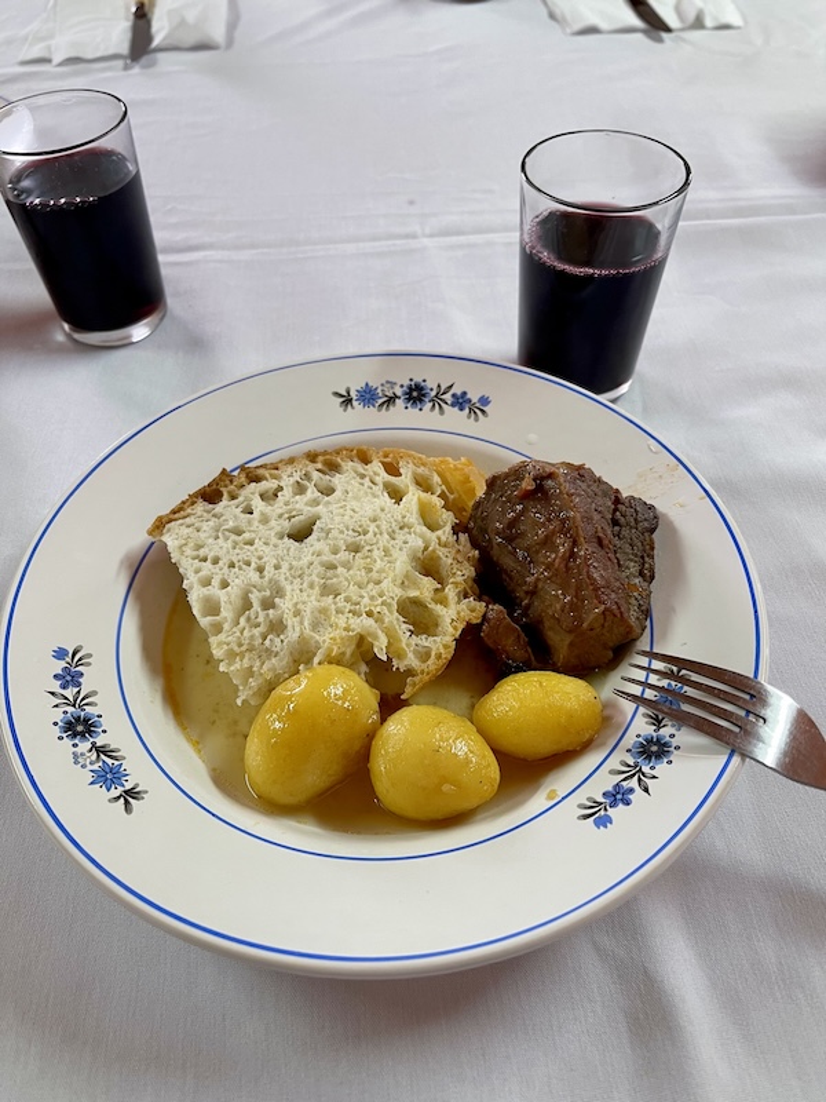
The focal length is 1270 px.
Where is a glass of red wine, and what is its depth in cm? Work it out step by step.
Position in the image: (595, 251)
Endpoints: (573, 380), (614, 130)
Apparent span = sqrt((614 - 573)^2 + (380 - 130)^2) = 253 px
Actual span: about 9.4 cm
Depth = focal length * actual span / apparent span = 1270 * 9.4 / 253 = 47.2 cm
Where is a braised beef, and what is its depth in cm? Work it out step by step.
Position in the image: (562, 565)
Endpoints: (545, 463), (578, 670)
Apparent span = sqrt((578 - 545)^2 + (670 - 463)^2) = 210 px
Actual span: about 6.6 cm
Depth = focal length * actual span / apparent span = 1270 * 6.6 / 210 = 39.9 cm
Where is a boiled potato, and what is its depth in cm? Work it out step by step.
Position in the image: (310, 734)
Endpoints: (256, 795), (361, 679)
Apparent span = sqrt((361 - 256)^2 + (795 - 679)^2) = 156 px
Actual span: about 4.5 cm
Depth = focal length * actual span / apparent span = 1270 * 4.5 / 156 = 36.6 cm
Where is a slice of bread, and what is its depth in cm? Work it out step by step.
Position in the image: (331, 564)
Endpoints: (182, 575), (474, 555)
Apparent span = sqrt((474 - 182)^2 + (575 - 555)^2) = 293 px
Actual span: about 9.6 cm
Depth = focal length * actual span / apparent span = 1270 * 9.6 / 293 = 41.6 cm
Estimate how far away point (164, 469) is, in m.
0.443
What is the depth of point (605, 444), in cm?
43.8
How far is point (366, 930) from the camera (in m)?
0.325
